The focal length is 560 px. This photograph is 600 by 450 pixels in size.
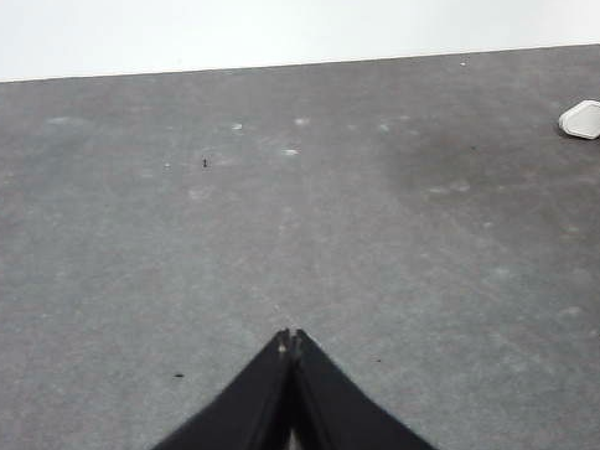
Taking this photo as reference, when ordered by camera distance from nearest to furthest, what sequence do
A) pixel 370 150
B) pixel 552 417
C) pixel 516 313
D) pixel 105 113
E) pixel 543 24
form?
pixel 552 417, pixel 516 313, pixel 370 150, pixel 105 113, pixel 543 24

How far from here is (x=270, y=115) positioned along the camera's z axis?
57.4cm

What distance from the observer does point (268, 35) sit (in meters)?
0.709

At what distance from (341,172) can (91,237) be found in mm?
200

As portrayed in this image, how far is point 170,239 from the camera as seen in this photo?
38.2 centimetres

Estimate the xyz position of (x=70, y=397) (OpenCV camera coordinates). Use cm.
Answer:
(-11.0, 8.3, 26.7)

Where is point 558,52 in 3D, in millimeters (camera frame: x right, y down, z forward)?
(324, -216, 720)

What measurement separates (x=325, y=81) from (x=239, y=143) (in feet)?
0.635

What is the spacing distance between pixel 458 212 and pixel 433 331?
12.9cm

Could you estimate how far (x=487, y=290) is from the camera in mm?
329

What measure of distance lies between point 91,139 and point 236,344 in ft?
1.072

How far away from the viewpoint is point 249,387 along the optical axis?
0.328 feet

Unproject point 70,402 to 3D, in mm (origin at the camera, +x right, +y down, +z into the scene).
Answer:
(-109, 84, 265)

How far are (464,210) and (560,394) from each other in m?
0.169

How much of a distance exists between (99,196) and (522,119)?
391 mm

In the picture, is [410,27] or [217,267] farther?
[410,27]

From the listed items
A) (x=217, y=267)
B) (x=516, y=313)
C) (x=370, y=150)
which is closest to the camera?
(x=516, y=313)

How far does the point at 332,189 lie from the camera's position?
1.433 ft

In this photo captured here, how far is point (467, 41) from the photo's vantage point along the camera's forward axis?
0.739 meters

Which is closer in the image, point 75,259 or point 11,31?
point 75,259

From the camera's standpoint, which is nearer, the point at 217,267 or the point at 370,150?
the point at 217,267

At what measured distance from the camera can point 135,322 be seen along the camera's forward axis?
31.2cm

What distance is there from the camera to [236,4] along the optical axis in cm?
68.7
